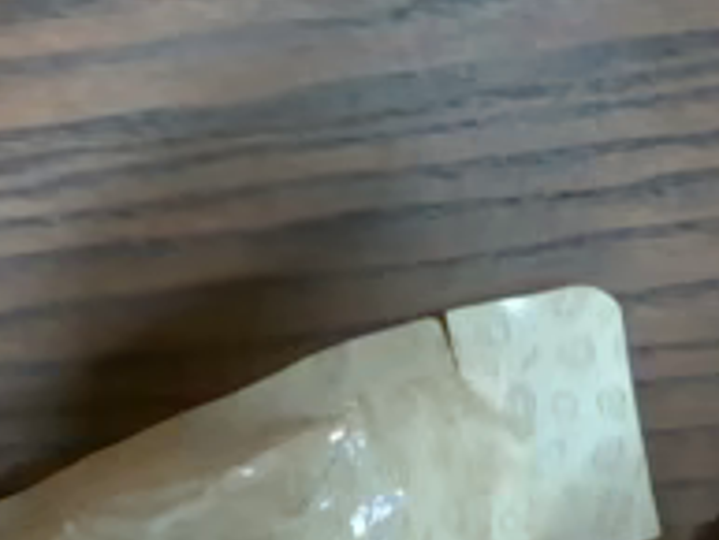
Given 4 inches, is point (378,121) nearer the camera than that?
No
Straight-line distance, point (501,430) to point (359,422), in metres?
About 0.023 metres
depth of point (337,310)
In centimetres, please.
About 21.6 centimetres
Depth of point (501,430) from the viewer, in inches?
About 7.4 inches
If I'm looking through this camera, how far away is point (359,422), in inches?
About 7.2 inches
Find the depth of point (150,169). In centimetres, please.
About 21.5 centimetres
